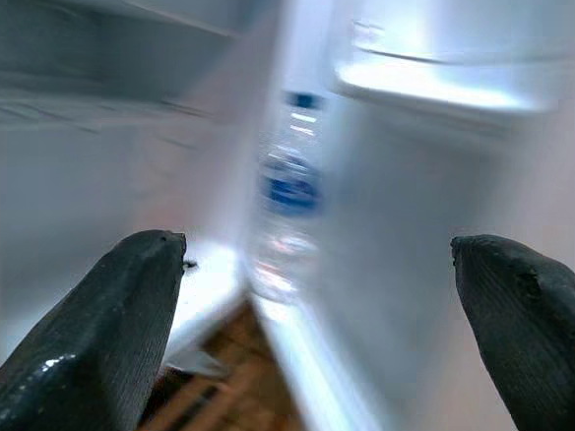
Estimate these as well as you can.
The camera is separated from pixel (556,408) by 68 mm.
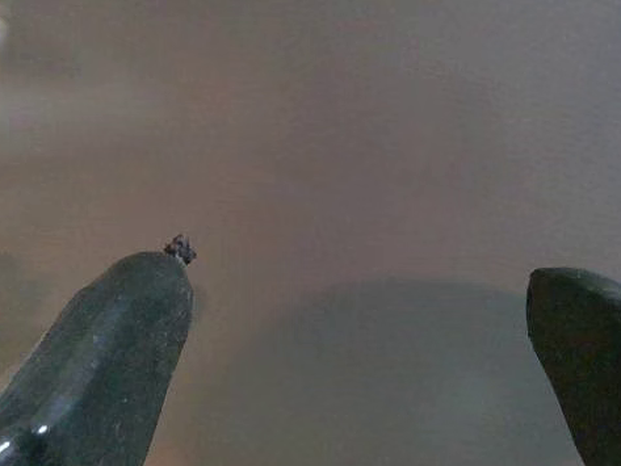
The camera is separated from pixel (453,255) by 252 mm.
